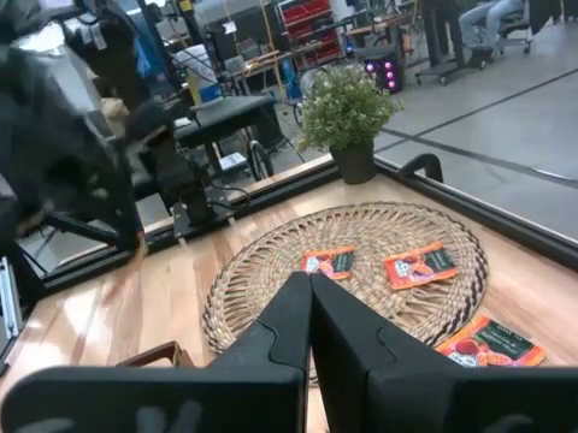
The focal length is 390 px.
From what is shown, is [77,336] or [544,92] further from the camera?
[544,92]

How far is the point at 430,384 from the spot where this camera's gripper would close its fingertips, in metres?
0.068

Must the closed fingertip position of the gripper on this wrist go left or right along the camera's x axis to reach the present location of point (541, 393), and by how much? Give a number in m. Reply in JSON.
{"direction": "right", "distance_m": 0.018}

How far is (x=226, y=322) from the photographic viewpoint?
50.5 centimetres

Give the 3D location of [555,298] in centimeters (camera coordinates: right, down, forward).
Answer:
(26.2, 8.1, 39.4)

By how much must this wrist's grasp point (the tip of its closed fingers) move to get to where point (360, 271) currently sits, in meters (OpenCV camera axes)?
(0.088, 0.052, 0.409)

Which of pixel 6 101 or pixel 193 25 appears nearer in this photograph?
pixel 6 101

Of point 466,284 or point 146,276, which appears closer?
point 466,284

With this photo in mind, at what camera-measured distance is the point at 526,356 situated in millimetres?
345

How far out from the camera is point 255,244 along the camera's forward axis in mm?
672

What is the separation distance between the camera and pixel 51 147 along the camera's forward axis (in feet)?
1.003

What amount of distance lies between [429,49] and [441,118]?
60.81 inches

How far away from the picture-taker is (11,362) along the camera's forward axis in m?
0.575

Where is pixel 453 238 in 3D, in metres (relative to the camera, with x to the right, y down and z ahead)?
(0.213, 0.029, 0.520)

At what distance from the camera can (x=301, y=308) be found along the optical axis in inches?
3.23

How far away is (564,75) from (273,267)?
4569mm

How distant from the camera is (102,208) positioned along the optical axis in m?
0.339

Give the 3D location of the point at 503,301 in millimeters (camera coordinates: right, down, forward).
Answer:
(220, 87, 410)

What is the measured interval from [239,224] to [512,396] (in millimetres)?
752

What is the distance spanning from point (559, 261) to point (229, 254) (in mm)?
465

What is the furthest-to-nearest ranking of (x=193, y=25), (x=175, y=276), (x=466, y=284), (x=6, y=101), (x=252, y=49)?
(x=252, y=49) > (x=193, y=25) > (x=175, y=276) > (x=466, y=284) > (x=6, y=101)

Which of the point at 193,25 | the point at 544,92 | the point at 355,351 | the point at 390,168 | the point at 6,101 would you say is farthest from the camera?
the point at 544,92

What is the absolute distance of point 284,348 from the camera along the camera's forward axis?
0.064m

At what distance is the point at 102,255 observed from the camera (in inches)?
31.18

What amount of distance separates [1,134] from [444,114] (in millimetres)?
4111

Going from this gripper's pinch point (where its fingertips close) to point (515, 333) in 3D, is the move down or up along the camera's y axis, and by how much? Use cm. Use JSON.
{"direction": "down", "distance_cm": 8.9}

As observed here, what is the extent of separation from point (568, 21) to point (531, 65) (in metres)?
1.293
